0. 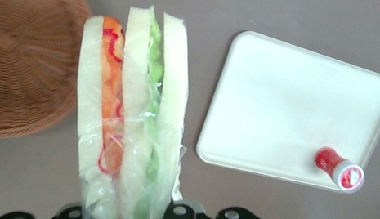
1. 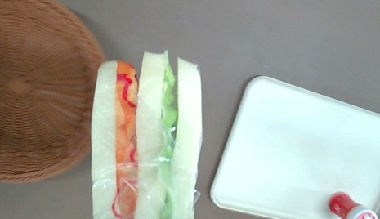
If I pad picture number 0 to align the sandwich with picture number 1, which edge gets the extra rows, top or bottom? top
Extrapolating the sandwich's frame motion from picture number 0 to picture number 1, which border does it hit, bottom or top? bottom
